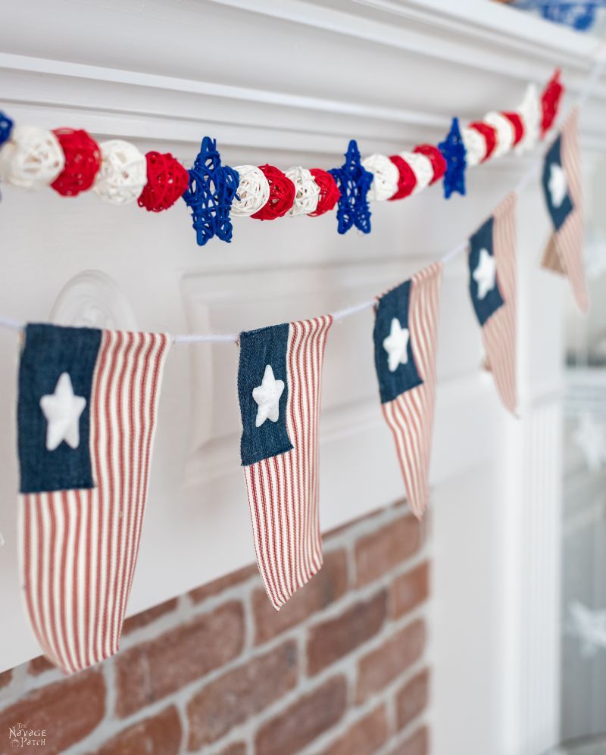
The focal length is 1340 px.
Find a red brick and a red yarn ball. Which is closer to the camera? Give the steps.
Red brick: pixel (177, 656), depth ≈ 115.1 cm
Red yarn ball: pixel (76, 162), depth ≈ 74.5 cm
Comparison: 74.5 < 115.1
Answer: red yarn ball
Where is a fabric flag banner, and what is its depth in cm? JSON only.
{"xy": [84, 482], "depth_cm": 76.9}
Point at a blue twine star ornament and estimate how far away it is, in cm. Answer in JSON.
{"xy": [210, 194], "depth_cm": 82.3}
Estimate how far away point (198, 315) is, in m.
0.97
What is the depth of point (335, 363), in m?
1.13
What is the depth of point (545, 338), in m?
1.55
